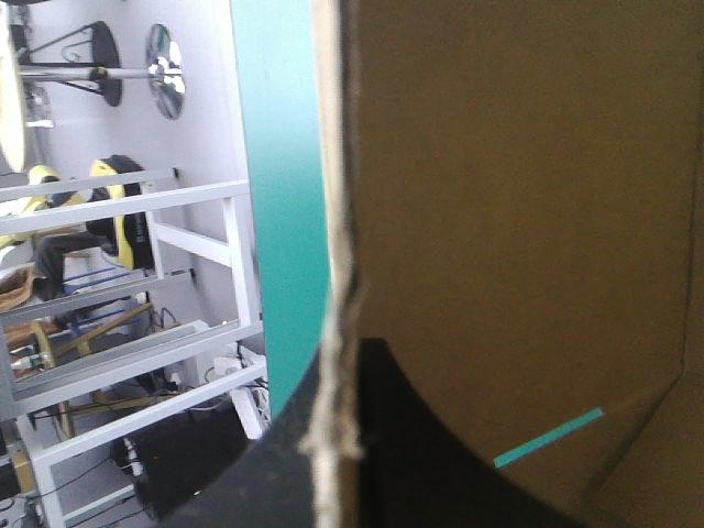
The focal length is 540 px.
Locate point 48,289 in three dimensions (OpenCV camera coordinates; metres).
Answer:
(-1.925, 0.342, 3.542)

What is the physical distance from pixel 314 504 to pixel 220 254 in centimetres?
208.5

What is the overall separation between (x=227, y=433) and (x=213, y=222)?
3.475 feet

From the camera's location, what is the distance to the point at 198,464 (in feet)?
8.299

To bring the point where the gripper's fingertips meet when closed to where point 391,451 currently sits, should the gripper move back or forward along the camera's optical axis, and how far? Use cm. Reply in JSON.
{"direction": "back", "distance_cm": 4.5}

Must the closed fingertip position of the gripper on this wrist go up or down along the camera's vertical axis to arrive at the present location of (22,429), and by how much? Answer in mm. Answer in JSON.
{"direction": "down", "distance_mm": 678}

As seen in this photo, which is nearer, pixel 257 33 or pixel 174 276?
pixel 257 33

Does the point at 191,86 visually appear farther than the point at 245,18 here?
Yes

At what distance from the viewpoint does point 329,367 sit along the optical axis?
10.1cm

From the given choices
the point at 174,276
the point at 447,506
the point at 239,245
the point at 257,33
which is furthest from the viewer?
the point at 174,276

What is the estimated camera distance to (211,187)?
1.832m

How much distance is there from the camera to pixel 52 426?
3530 mm

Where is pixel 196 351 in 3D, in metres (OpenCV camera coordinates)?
(-0.509, 0.386, 1.838)

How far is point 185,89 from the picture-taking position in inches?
91.30

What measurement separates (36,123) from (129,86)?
2111 millimetres

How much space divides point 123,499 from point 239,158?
5.958 ft

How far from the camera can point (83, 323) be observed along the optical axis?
129.14 inches

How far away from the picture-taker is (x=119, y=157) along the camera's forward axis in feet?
10.307

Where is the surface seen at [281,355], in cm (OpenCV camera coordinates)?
(-6.9, 12.4, 56.5)

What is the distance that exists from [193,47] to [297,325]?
194.7 centimetres

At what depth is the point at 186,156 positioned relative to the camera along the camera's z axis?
96.39 inches

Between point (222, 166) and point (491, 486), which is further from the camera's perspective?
point (222, 166)

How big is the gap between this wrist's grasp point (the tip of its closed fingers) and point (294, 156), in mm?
373

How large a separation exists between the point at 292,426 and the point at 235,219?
192.4 cm

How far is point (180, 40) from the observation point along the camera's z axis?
2.257 meters

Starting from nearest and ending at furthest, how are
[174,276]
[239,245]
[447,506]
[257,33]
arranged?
[447,506] < [257,33] < [239,245] < [174,276]

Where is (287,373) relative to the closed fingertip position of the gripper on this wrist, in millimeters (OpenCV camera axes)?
(-63, 109, 440)
